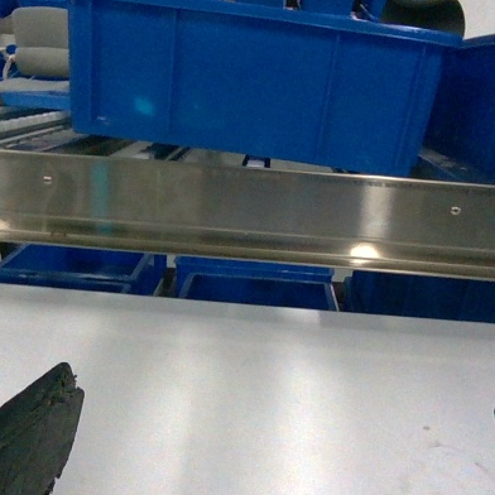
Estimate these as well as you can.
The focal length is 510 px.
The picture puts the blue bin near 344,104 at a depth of 59.9 cm.
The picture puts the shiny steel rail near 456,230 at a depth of 49.9 cm.
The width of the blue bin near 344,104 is 16.5 cm.
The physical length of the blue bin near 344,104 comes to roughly 42.9 cm.
